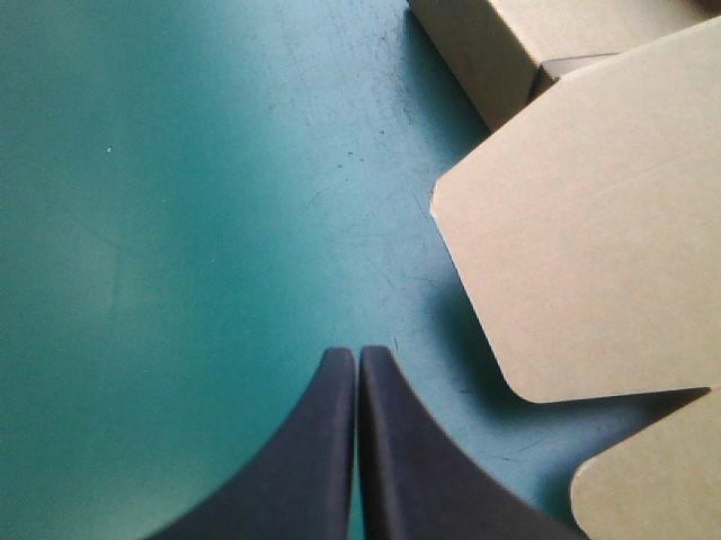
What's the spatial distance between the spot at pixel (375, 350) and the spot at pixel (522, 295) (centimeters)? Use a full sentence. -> The Euclidean distance from the spot at pixel (375, 350) to the spot at pixel (522, 295) measures 17.6 cm.
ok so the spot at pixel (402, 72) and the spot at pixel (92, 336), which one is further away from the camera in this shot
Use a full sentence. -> As for the spot at pixel (402, 72) and the spot at pixel (92, 336), the farther away is the spot at pixel (402, 72).
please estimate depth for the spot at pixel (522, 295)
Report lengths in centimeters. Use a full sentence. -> The scene depth at the spot at pixel (522, 295) is 27.2 cm.
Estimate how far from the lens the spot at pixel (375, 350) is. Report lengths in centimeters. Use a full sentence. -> The distance from the camera to the spot at pixel (375, 350) is 11.4 cm.
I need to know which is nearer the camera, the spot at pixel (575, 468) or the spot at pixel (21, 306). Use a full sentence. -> Depth-wise, of the spot at pixel (575, 468) and the spot at pixel (21, 306), the nearer is the spot at pixel (575, 468).
